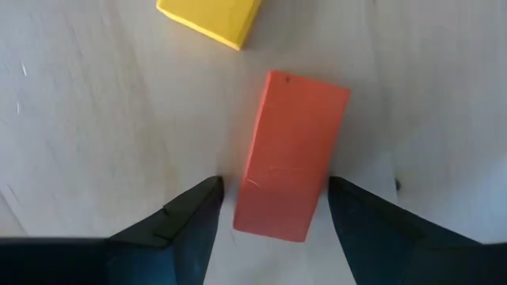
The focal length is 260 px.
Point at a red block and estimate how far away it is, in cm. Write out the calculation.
Location: (289, 154)
Opposite edges: (269, 236), (309, 79)
Size in pixels = sqrt((309 - 269)**2 + (236 - 79)**2) = 162 px
True size ~ 5.9 cm
Depth = focal length * true size / size in pixels = 260 * 5.9 / 162 = 9.5 cm
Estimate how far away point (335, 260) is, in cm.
11.5
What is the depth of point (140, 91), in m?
0.097
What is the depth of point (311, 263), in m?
0.116
